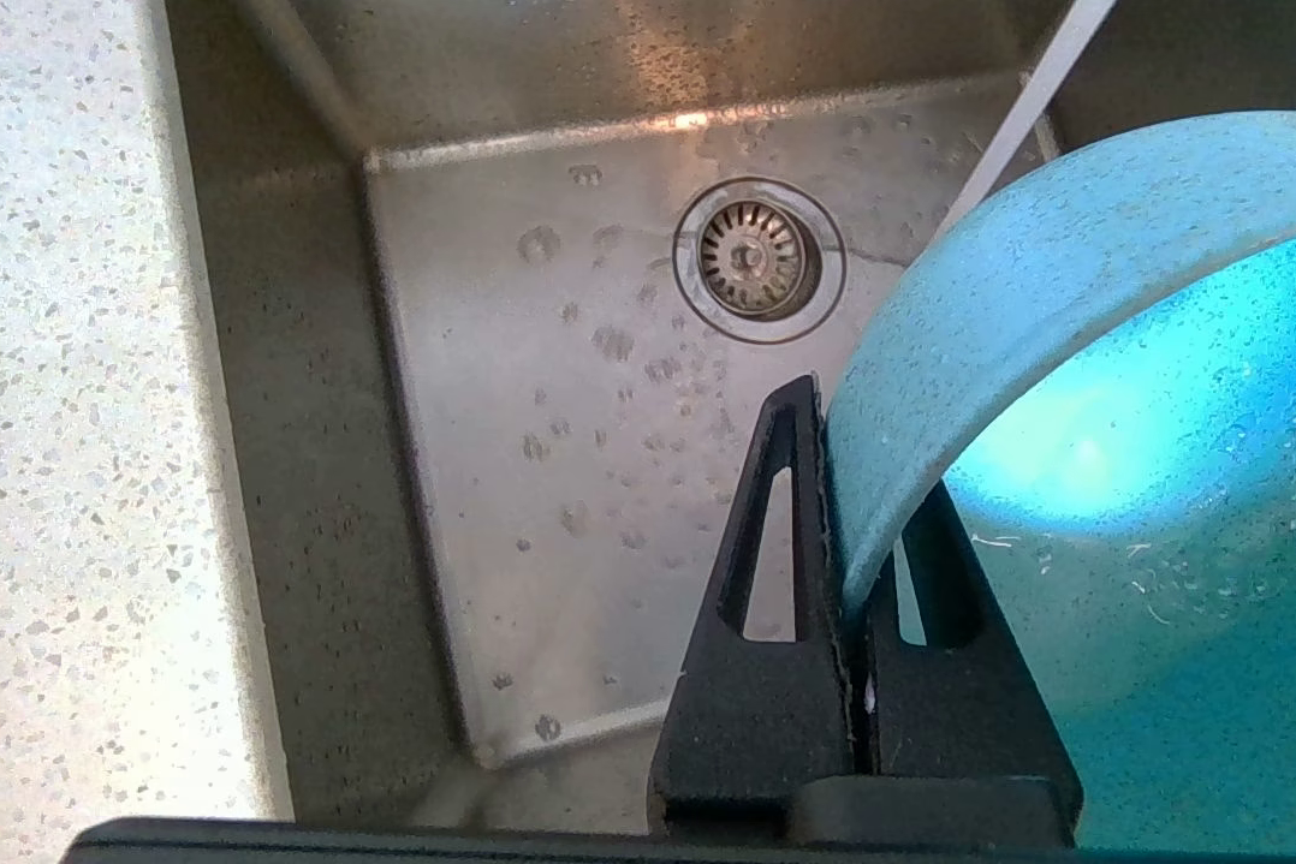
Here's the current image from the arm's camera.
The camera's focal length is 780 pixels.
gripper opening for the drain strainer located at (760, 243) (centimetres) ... 11.6
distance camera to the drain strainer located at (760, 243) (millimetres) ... 536
